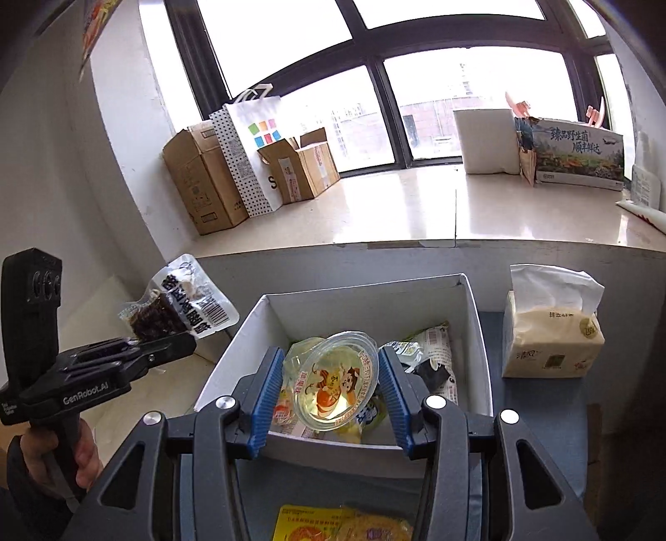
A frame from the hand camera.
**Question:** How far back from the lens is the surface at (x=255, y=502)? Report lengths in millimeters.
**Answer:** 223 mm

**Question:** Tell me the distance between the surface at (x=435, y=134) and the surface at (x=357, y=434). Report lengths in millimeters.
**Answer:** 872 mm

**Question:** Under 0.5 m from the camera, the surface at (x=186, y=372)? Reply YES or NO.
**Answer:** NO

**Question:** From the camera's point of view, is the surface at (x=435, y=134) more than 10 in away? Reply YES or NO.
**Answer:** YES

